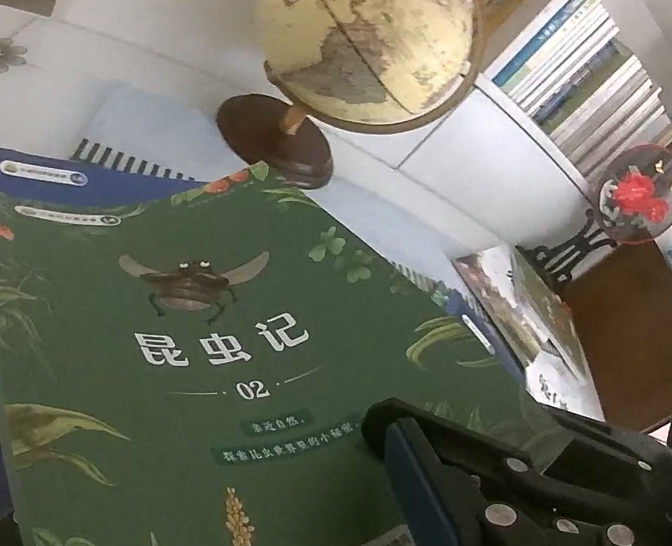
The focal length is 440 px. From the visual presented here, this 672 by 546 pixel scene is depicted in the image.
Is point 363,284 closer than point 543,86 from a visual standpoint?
Yes

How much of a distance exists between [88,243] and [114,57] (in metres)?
0.331

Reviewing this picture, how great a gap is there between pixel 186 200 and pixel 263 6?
20.6cm

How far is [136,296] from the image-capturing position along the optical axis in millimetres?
154

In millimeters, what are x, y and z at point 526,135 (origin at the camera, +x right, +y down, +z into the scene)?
(288, -205, 594)

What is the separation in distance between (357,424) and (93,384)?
0.081 meters

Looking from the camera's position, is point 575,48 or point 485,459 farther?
point 575,48

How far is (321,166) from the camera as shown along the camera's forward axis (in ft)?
1.493

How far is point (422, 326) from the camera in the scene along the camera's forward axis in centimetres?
16.8

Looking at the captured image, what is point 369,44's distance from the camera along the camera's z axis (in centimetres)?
29.3

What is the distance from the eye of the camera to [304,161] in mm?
437

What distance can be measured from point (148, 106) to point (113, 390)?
1.104ft

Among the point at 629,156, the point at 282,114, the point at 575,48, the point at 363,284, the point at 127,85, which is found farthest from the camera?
the point at 629,156

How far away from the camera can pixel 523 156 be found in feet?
2.046

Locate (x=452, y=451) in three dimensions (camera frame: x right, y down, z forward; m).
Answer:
(0.033, 0.048, 0.111)

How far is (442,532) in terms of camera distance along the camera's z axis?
74 millimetres

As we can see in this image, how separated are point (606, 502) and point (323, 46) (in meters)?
0.319

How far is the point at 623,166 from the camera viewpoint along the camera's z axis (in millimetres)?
611

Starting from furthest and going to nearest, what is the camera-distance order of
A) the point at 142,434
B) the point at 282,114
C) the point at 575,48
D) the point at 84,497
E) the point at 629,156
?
the point at 629,156
the point at 575,48
the point at 282,114
the point at 142,434
the point at 84,497

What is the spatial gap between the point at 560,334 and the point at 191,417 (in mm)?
690

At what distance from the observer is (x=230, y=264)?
7.49 inches

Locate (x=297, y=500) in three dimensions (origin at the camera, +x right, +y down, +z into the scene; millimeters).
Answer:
(-9, 59, 105)
